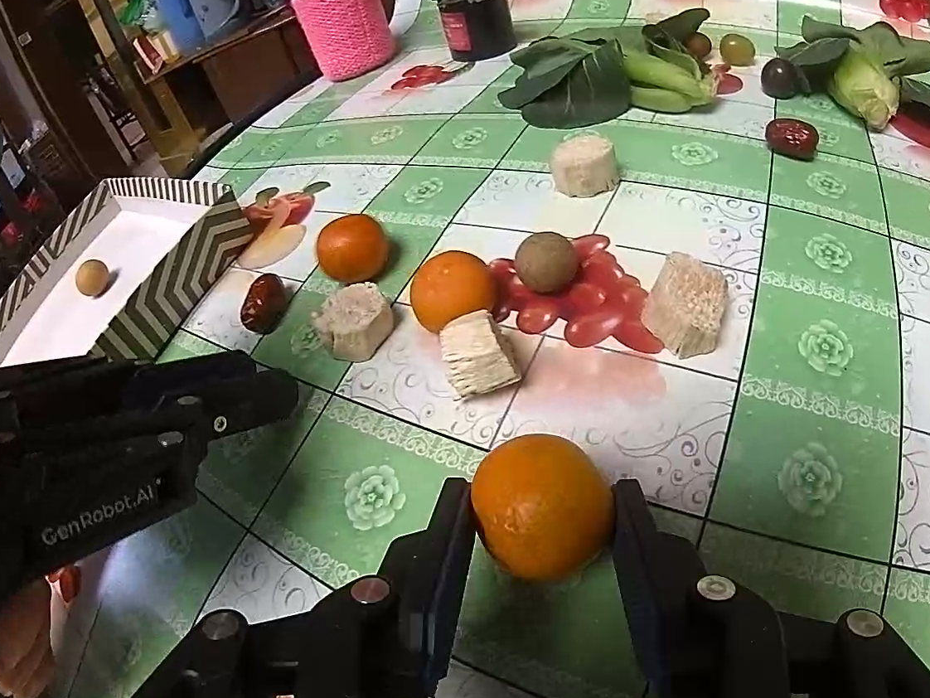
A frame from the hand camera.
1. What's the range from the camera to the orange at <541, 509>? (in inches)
4.0
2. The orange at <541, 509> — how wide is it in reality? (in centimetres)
2.9
